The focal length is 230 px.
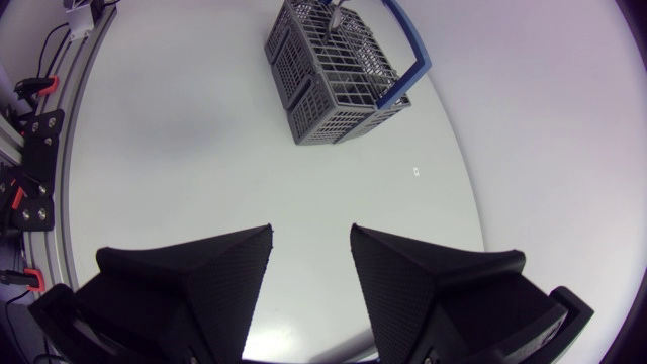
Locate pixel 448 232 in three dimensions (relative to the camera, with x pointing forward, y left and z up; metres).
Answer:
(0.451, -0.308, -0.142)

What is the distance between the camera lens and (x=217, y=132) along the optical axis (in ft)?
0.970

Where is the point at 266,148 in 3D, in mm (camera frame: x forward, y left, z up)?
(322, 68, 32)

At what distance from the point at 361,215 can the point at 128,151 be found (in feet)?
1.172

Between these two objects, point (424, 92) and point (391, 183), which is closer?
point (391, 183)

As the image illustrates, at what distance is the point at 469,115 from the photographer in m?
0.559

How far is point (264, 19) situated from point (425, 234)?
0.556 m

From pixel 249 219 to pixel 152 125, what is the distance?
0.188 metres

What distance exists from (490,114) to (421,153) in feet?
0.929

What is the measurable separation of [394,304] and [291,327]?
254 millimetres

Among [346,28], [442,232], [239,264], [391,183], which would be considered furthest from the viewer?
[442,232]

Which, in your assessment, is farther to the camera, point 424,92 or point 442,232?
point 424,92

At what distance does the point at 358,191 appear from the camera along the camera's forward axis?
0.369 m

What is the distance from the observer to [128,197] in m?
0.215

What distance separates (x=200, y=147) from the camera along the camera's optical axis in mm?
279

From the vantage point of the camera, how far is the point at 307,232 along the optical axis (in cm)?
31.0

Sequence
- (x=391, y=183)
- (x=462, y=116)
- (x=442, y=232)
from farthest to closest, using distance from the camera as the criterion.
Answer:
(x=462, y=116)
(x=442, y=232)
(x=391, y=183)

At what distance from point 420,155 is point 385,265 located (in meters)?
0.460

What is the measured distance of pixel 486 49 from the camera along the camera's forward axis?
0.452 meters

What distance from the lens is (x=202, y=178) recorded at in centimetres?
26.9

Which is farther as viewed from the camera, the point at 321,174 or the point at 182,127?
the point at 321,174

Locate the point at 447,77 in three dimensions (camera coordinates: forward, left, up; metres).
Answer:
(0.600, -0.423, 0.296)

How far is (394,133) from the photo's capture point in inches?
18.05
